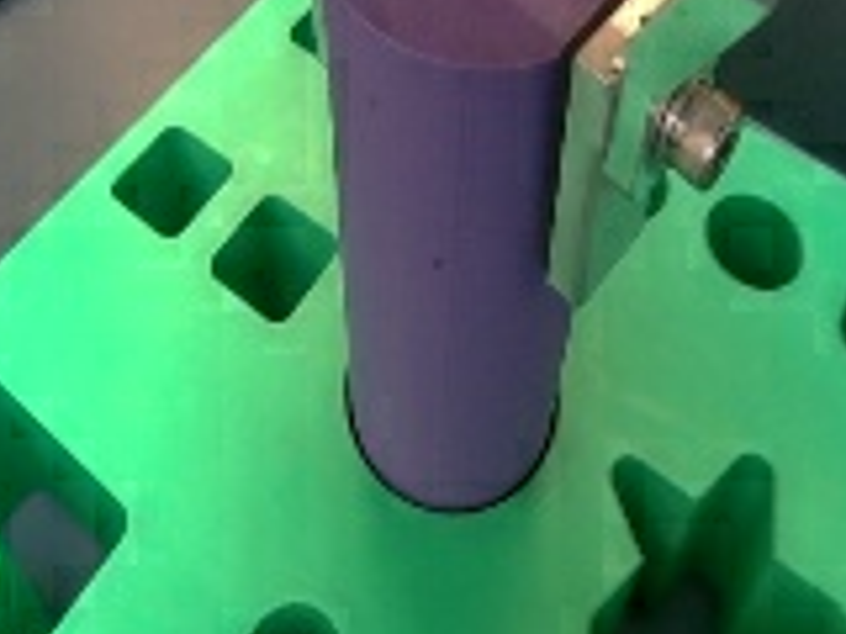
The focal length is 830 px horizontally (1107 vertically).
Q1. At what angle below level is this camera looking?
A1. 51°

